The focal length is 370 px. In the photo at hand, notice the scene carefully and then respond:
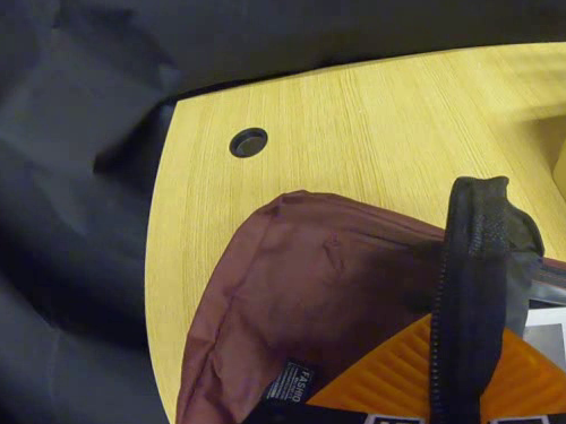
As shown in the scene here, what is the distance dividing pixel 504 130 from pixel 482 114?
42 mm

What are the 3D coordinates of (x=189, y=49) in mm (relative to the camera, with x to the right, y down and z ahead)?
(-158, -246, 467)

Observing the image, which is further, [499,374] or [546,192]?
[546,192]

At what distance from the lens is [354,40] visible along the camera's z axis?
46.4 centimetres

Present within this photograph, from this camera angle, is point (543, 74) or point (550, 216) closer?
point (550, 216)

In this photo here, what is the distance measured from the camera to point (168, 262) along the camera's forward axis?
43.9cm

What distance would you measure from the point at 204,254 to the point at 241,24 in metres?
0.33

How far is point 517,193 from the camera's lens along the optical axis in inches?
13.59

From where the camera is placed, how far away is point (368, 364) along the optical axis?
106 millimetres

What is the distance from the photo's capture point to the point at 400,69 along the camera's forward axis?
0.50 meters

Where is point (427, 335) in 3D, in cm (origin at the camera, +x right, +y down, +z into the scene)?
(4.7, 5.2, 11.6)

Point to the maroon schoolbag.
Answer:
(292,294)

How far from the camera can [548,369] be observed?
0.261 ft

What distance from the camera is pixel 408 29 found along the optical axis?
1.446 ft

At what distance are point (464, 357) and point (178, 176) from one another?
471 millimetres

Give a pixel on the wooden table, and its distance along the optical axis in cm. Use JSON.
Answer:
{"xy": [382, 113], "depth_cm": 46.2}

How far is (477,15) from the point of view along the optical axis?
1.312ft

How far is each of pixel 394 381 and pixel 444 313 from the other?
0.04 metres

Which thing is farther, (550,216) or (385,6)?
(385,6)
